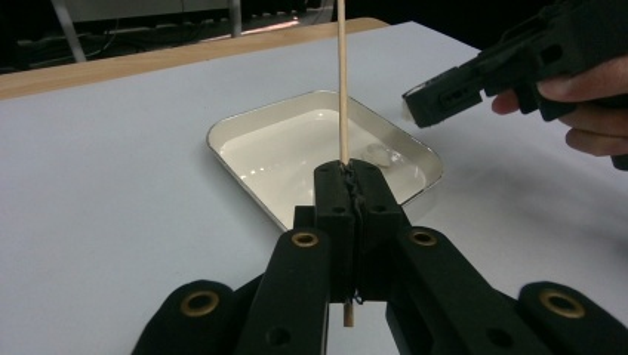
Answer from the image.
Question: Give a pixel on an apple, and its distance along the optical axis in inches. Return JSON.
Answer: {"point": null, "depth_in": null}

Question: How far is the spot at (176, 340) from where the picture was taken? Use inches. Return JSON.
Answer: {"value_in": 2}

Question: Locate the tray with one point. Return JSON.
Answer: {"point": [245, 127]}

